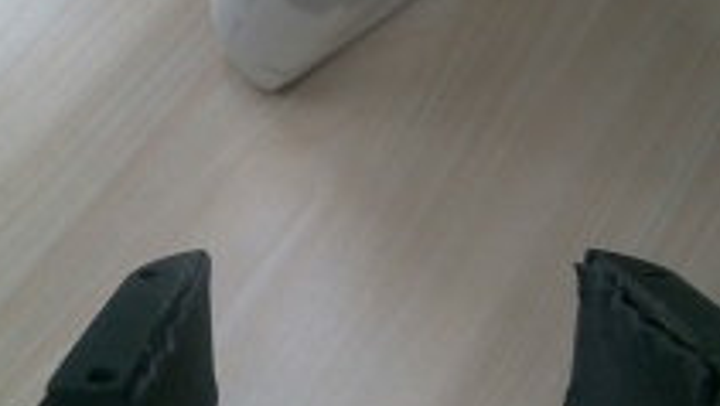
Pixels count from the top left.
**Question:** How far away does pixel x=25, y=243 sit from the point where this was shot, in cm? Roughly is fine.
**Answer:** About 23 cm.

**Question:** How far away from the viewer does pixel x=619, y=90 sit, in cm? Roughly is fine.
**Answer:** About 24 cm.

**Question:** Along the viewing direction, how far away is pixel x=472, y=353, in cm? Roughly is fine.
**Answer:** About 21 cm.

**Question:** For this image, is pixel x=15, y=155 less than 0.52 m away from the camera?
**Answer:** Yep.

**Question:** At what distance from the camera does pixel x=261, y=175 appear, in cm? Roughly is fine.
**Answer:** About 23 cm.

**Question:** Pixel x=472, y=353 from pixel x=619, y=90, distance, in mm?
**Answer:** About 100 mm.

